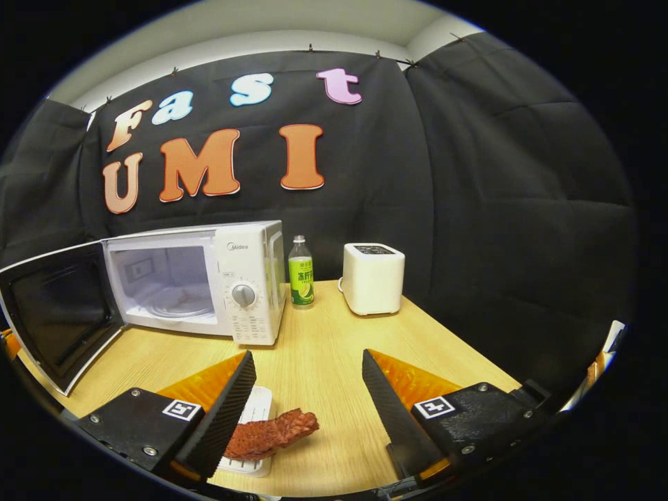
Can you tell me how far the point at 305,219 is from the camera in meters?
0.794

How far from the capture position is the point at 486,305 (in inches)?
25.50

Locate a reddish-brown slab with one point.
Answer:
(270,435)

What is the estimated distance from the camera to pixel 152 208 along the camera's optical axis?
2.188 feet

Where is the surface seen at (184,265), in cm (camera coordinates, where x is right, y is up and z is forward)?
(-47.3, -5.2, 58.5)

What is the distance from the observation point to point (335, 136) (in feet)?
2.474

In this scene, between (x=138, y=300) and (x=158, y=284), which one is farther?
(x=158, y=284)

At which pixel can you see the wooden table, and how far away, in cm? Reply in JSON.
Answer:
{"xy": [319, 362], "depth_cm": 34.3}

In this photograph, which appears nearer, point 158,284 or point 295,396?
point 295,396

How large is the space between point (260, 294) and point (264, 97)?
2.884 feet

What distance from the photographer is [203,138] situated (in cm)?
66.0

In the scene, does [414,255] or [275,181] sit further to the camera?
[414,255]

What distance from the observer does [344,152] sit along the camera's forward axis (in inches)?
30.37

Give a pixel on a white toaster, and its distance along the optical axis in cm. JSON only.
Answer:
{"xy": [374, 278], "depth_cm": 48.1}

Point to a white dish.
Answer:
(255, 407)

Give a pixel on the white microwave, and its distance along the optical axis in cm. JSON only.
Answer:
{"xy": [249, 278], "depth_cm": 34.1}

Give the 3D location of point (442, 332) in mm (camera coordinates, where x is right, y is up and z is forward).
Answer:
(241, -198, 410)

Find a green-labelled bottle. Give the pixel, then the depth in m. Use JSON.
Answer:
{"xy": [300, 271], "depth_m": 0.557}

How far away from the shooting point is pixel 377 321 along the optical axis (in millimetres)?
493

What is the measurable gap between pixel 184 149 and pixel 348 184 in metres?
0.684

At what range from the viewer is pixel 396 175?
813 millimetres

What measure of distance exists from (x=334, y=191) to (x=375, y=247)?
1.085ft

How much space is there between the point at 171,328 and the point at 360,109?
107.1 centimetres
